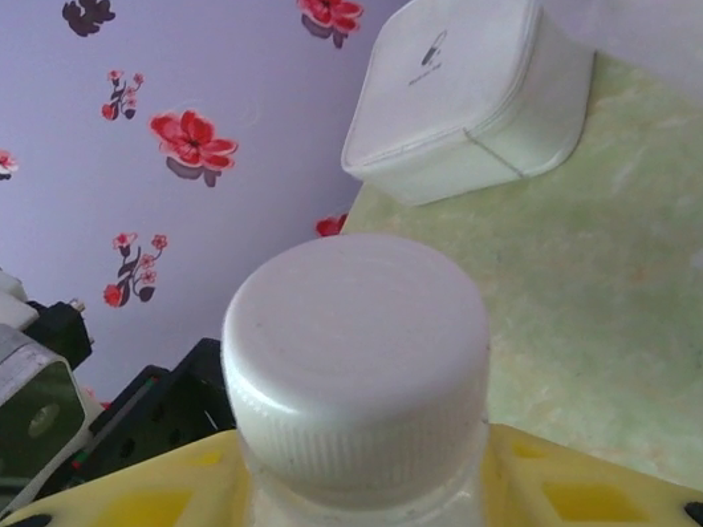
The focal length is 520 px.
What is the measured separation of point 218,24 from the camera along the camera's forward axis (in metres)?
0.672

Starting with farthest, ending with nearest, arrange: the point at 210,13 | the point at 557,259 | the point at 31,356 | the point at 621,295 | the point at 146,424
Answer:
the point at 210,13
the point at 557,259
the point at 621,295
the point at 146,424
the point at 31,356

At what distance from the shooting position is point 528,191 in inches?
18.50

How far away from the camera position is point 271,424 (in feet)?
0.221

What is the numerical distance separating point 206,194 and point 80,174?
15.7 cm

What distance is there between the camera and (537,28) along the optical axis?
411 mm

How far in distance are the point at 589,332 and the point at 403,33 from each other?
1.305 feet

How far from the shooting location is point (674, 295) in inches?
13.10

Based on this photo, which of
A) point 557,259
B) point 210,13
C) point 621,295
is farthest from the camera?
point 210,13

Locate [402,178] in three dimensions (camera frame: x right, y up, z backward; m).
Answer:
(0.054, 0.090, -0.545)

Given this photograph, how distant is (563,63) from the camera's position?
0.429m

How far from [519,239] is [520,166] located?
0.065 meters

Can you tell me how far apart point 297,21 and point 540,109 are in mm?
433

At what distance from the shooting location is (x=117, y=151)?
0.658 m

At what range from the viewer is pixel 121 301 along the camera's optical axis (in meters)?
0.701

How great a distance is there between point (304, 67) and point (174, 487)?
28.87 inches

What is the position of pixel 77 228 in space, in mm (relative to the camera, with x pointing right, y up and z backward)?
(-350, 44, -659)

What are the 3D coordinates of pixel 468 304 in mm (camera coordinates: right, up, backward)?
(17, -6, -74)

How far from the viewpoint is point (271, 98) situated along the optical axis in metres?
0.724

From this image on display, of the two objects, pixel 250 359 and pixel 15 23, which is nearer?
pixel 250 359

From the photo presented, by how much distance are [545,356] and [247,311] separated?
14.35 inches

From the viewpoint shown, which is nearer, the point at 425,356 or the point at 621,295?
the point at 425,356

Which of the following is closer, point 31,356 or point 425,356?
point 425,356
